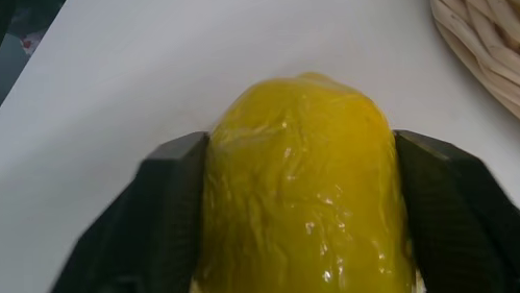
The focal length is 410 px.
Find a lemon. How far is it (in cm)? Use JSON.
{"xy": [304, 274], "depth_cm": 7.0}
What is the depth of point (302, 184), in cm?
7.5
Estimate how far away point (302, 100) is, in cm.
8.5
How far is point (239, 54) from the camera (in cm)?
15.5
